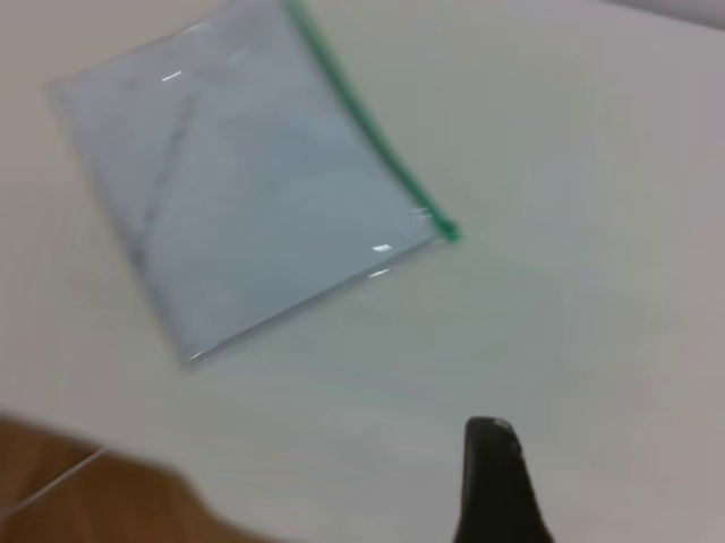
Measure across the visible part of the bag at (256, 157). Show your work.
Real size ≈ 23.5 cm
Edges: (115, 226), (356, 109)
Apparent size = √((356 - 115)² + (226 - 109)²) = 268 px
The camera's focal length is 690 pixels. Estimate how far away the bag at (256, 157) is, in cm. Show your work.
Distance from the camera = focal length × real size / apparent size = 690 × 23.5 / 268 = 60.5 cm
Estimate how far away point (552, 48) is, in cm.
68.3
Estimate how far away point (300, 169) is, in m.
0.590
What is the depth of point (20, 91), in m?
0.619
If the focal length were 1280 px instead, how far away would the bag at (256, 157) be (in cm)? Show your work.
Distance from the camera = focal length × real size / apparent size = 1280 × 23.5 / 268 = 112.2 cm
